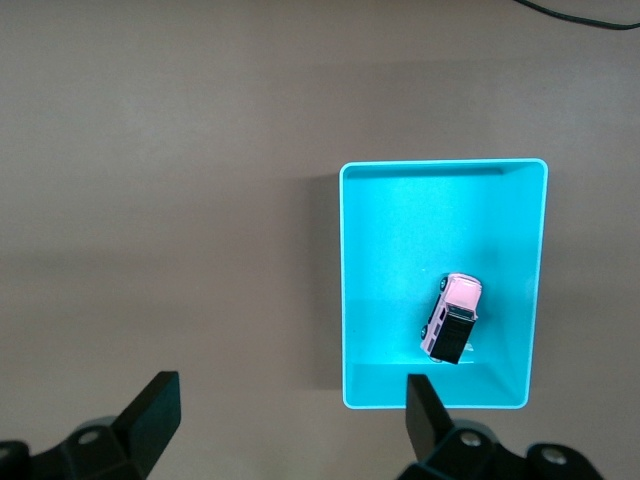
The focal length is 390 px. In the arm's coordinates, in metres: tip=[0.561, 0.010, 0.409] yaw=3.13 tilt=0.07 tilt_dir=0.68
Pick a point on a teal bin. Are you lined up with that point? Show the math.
Teal bin: at (421, 220)
Where the gripper would land: (328, 236)
Error right in the picture ≈ 0.136 m
Error up in the picture ≈ 0.022 m
Picture right, in the arm's axes = (cos(yaw), sin(yaw)) = (cos(3.13), sin(3.13)) = (-1.000, 0.012)
Picture up, in the arm's axes = (-sin(yaw), cos(yaw)) = (-0.012, -1.000)
Move = error right · picture right + error up · picture up = 0.136 · (-1.000, 0.012) + 0.022 · (-0.012, -1.000) = (-0.136, -0.020) m
New position = tip + move = (0.561, 0.010) + (-0.136, -0.020) = (0.425, -0.010) m
Length of the move = √((-0.136)² + (-0.020)²) = 0.137 m
Lined up (within 0.02 m)? 0.137 ≥ 0.02, so no
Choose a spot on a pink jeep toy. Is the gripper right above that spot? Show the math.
Pink jeep toy: at (445, 334)
Where the gripper would land: (328, 236)
Error right in the picture ≈ 0.166 m
Error up in the picture ≈ -0.135 m
Picture right, in the arm's axes = (cos(yaw), sin(yaw)) = (cos(3.13), sin(3.13)) = (-1.000, 0.012)
Picture up, in the arm's axes = (-sin(yaw), cos(yaw)) = (-0.012, -1.000)
Move = error right · picture right + error up · picture up = 0.166 · (-1.000, 0.012) + (-0.135) · (-0.012, -1.000) = (-0.164, 0.137) m
New position = tip + move = (0.561, 0.010) + (-0.164, 0.137) = (0.397, 0.147) m
Length of the move = √((-0.164)² + 0.137²) = 0.214 m
Lined up (within 0.02 m)? 0.214 ≥ 0.02, so no
